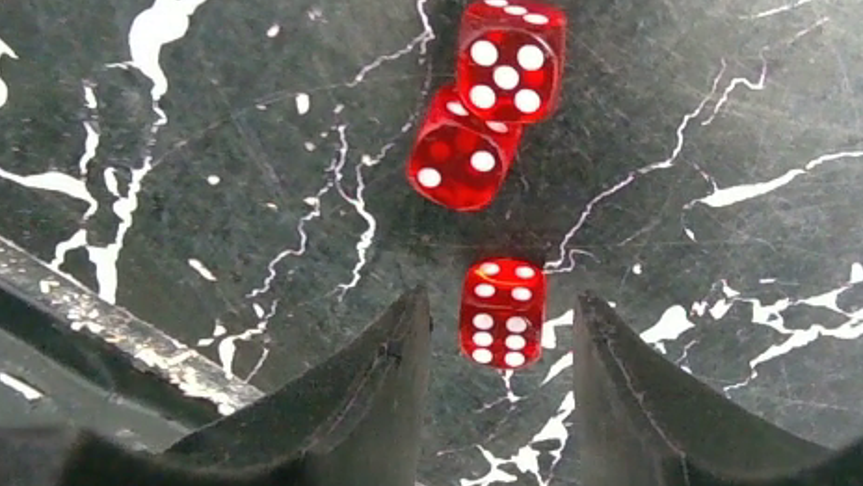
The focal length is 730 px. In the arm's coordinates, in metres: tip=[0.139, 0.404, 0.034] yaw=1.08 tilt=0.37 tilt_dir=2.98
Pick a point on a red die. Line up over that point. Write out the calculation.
Red die: pixel (512, 38)
Where the gripper would land: (500, 304)
Gap right in the picture ≈ 0.003 m
Gap up in the picture ≈ 0.056 m
Picture right, in the arm's axes = (cos(yaw), sin(yaw)) = (cos(1.08), sin(1.08)) = (0.471, 0.882)
Picture up, in the arm's axes = (-sin(yaw), cos(yaw)) = (-0.882, 0.471)
Move = gap right * picture right + gap up * picture up = 0.003 * (0.471, 0.882) + 0.056 * (-0.882, 0.471) = (-0.048, 0.029) m
New position = tip + move = (0.139, 0.404) + (-0.048, 0.029) = (0.091, 0.433) m
Distance to move = sqrt((-0.048)^2 + 0.029^2) = 0.056 m
Lined up to begin with (within 0.02 m)? 0.056 >= 0.02, so no
